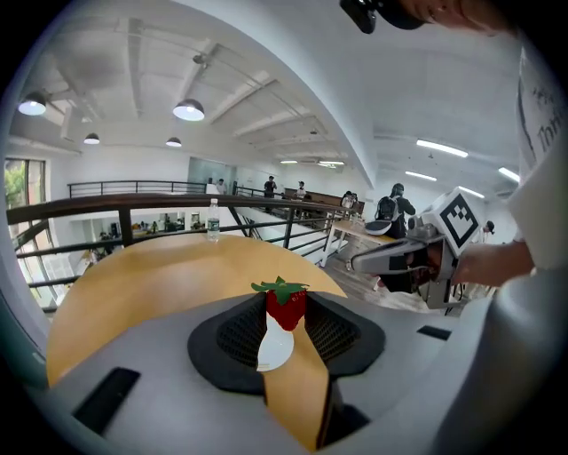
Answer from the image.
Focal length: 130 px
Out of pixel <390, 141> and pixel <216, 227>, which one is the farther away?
Pixel <390, 141>, it's more distant.

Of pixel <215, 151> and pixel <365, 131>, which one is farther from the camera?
I'd go with pixel <215, 151>.

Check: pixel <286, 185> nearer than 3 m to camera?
No

